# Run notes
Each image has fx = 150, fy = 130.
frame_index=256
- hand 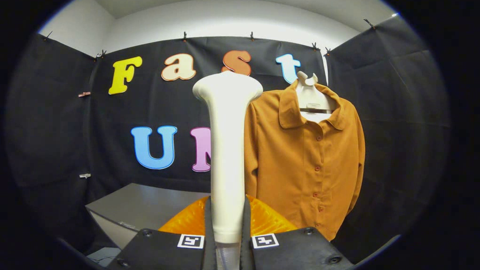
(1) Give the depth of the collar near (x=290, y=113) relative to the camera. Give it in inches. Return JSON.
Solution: {"value_in": 15.8}
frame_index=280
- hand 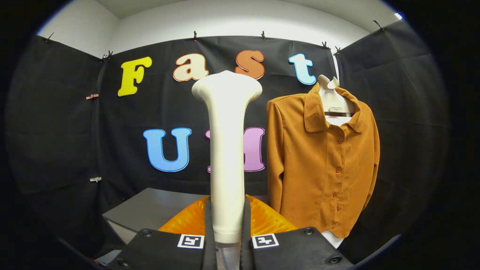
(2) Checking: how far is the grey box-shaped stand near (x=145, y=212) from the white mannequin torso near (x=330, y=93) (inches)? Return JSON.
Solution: {"value_in": 29.6}
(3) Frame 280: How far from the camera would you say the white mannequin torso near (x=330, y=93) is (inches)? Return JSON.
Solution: {"value_in": 16.5}
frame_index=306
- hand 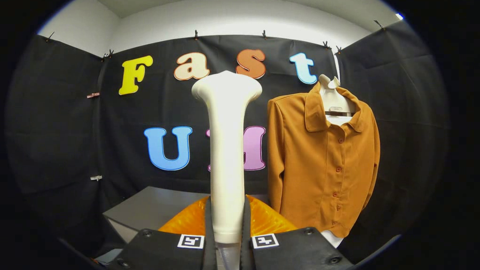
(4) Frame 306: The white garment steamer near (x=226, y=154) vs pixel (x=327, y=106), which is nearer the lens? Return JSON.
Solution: {"value": "white garment steamer near (x=226, y=154)"}
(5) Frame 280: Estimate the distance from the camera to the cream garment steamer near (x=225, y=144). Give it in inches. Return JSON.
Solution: {"value_in": 5.0}
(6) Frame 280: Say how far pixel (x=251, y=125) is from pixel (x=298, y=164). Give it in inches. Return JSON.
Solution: {"value_in": 22.3}
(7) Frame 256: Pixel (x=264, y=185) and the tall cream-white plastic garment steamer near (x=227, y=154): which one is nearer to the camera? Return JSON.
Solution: {"value": "tall cream-white plastic garment steamer near (x=227, y=154)"}
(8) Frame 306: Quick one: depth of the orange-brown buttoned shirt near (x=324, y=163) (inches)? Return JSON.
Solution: {"value_in": 15.8}
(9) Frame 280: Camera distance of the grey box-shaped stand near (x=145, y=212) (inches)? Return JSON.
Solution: {"value_in": 14.8}
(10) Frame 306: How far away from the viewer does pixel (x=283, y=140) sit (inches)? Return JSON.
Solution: {"value_in": 16.3}
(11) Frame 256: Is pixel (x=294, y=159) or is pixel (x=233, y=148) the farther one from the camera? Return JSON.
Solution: {"value": "pixel (x=294, y=159)"}
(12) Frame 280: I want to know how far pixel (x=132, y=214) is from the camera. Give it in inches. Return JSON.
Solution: {"value_in": 13.4}
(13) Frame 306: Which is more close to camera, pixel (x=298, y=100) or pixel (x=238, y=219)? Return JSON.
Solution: {"value": "pixel (x=238, y=219)"}
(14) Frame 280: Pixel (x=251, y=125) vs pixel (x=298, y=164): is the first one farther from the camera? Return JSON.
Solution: {"value": true}
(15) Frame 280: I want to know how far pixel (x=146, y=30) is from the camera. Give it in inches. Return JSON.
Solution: {"value_in": 32.9}
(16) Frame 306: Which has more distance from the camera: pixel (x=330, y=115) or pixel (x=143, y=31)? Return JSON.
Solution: {"value": "pixel (x=143, y=31)"}
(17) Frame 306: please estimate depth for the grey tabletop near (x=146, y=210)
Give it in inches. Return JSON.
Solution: {"value_in": 15.3}
